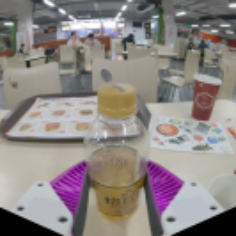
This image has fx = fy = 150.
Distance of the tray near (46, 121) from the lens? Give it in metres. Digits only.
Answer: 0.4
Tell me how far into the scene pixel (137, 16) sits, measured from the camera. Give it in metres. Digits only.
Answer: 6.6
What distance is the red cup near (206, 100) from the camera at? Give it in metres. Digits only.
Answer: 0.4
